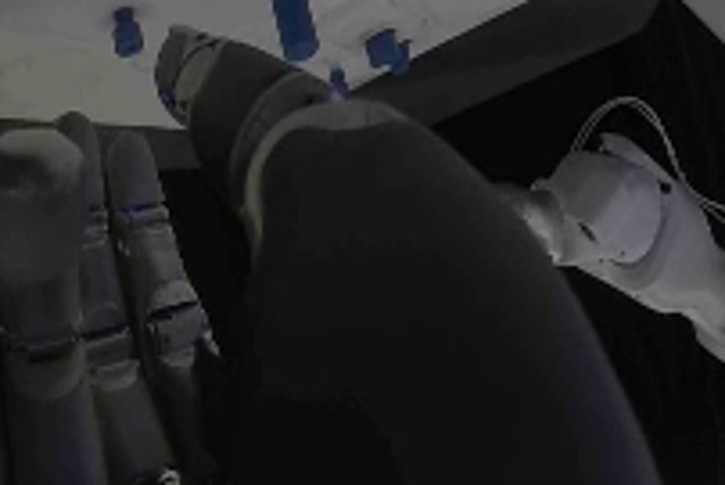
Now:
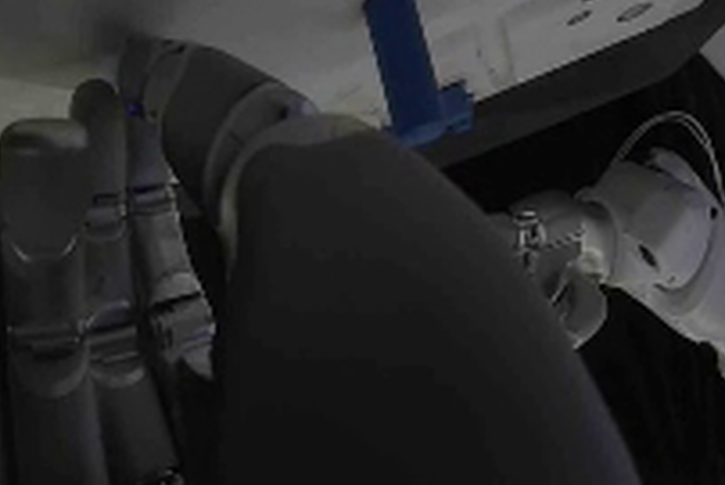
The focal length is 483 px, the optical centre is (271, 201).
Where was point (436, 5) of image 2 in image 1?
out of view
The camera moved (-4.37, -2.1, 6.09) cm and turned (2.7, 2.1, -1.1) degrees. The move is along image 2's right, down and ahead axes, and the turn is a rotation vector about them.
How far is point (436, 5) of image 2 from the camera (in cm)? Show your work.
Match in image 1: out of view, so can't triangulate
Depth ≈ 18.5 cm
